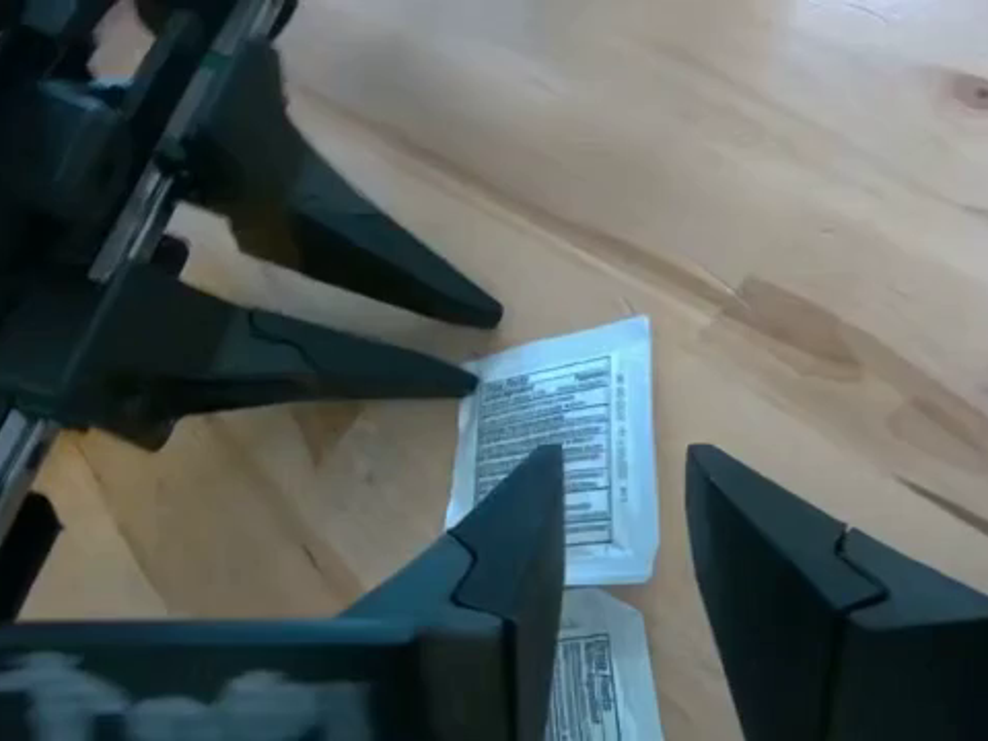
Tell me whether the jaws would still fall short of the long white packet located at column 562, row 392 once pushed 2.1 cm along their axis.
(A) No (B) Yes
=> (B) Yes
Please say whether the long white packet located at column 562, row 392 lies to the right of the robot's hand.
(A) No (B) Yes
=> (A) No
